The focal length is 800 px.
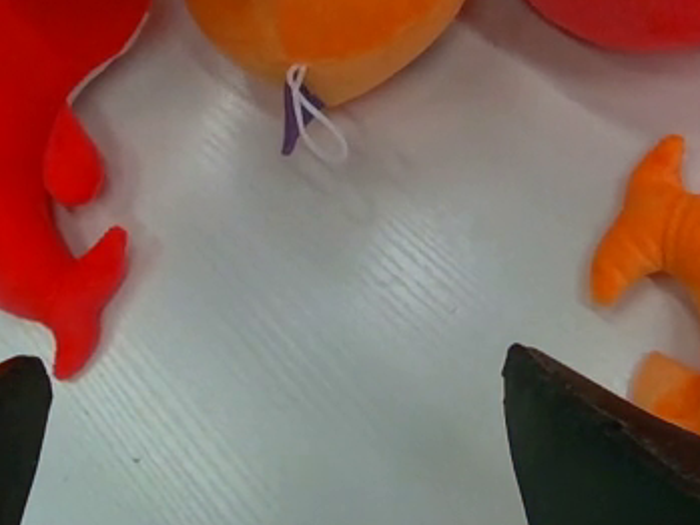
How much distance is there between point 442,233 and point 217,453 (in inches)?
4.92

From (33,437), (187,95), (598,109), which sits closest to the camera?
(33,437)

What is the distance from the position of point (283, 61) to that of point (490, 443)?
0.16m

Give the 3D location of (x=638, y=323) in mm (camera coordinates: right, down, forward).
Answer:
(105, 22, 297)

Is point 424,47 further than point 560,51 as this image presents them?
No

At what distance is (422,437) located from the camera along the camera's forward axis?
0.985ft

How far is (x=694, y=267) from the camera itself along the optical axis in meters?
0.27

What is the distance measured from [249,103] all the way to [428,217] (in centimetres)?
9.5

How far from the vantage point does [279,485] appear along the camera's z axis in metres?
0.30

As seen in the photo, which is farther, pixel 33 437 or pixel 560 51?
pixel 560 51

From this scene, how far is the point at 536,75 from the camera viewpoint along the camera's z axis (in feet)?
1.07

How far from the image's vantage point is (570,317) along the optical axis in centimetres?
30.1

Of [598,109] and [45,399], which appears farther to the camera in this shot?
[598,109]

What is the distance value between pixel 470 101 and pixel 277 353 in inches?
5.09

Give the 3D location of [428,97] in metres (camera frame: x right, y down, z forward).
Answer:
(0.032, -0.069, 0.332)

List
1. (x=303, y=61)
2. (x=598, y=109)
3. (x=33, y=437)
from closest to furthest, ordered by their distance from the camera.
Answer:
(x=33, y=437) < (x=303, y=61) < (x=598, y=109)

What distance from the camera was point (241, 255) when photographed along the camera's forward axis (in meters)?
0.33

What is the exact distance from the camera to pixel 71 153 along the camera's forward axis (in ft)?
1.06

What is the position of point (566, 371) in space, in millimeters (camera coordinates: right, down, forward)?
(35, 18, 130)

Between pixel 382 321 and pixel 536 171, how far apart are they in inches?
3.33

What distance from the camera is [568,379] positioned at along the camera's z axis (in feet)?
0.41

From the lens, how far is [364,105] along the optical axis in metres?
0.34

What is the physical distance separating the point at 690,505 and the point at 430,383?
0.23 m
